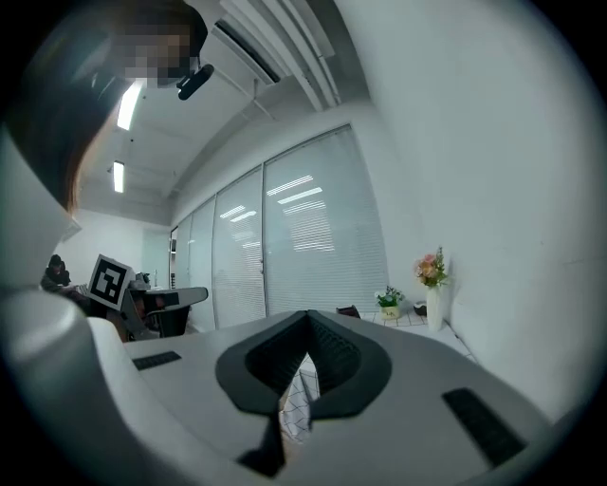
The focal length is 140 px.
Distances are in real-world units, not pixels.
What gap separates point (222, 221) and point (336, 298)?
1812 millimetres

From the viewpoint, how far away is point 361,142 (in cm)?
103.7

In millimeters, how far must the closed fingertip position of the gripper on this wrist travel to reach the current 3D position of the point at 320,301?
1072

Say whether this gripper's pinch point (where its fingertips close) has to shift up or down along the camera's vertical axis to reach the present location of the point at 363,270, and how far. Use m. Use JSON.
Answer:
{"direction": "down", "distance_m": 0.152}

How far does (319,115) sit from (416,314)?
199.7cm

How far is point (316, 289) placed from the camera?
1112mm

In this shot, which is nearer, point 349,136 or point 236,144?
point 349,136

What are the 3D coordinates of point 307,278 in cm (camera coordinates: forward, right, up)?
(115.9, 0.9, -30.9)

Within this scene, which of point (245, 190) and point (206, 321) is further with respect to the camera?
point (206, 321)

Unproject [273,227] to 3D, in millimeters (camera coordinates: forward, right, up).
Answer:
(1391, -326, 136)

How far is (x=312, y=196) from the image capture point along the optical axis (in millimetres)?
1227

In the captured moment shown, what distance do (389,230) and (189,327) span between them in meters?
3.799

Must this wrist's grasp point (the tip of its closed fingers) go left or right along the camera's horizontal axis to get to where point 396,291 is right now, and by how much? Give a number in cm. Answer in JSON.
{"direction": "right", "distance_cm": 53.3}

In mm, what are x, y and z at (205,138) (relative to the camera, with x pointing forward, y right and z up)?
(1959, -1847, 1878)

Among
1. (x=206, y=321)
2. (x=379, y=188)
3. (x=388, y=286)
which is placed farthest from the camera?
(x=206, y=321)

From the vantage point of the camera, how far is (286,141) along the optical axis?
145.6 cm

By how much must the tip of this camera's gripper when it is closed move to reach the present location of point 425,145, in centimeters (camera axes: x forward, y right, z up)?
(37.0, 55.6, 49.5)

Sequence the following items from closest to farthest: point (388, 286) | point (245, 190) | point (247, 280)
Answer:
point (388, 286) → point (247, 280) → point (245, 190)

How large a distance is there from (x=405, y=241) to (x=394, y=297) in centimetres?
36.8

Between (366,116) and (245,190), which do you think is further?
(245,190)

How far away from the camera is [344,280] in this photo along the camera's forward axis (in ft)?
3.340

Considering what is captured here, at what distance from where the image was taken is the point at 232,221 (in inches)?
68.55

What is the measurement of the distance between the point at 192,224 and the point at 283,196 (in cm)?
243.8

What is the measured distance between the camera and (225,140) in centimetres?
218.5

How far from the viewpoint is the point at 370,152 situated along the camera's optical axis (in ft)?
3.262

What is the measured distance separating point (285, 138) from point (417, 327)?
2042 mm

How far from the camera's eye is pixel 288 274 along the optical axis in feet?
4.085
